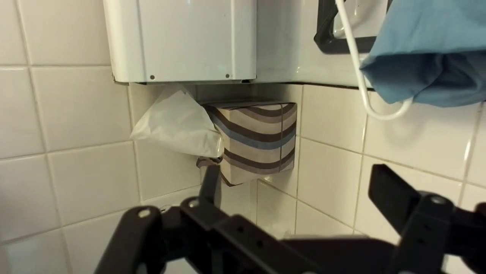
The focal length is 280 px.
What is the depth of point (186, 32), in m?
0.315
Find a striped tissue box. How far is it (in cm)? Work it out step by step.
Location: (258, 140)
Edge pixels: (250, 105), (252, 179)
Span in the image = √((252 − 250)² + (179 − 105)²) = 74 px
True span ≈ 11.1 cm
Depth = focal length × true span / span in the image = 280 × 11.1 / 74 = 42.0 cm
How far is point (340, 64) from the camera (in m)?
0.366
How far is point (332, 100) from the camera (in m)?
0.387
